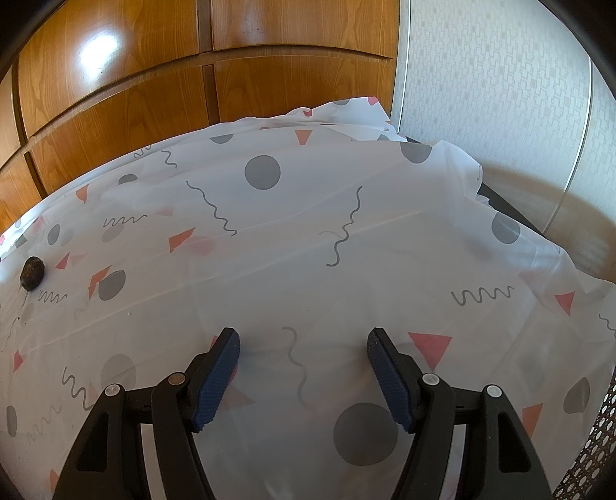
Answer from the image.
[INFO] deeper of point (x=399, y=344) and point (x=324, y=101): point (x=324, y=101)
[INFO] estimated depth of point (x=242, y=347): 11.7 cm
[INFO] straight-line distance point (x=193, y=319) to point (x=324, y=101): 44.4 cm
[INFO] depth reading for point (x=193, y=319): 12.7 cm
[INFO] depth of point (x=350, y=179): 18.6 cm
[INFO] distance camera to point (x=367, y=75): 35.4 cm
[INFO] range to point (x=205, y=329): 12.3 cm
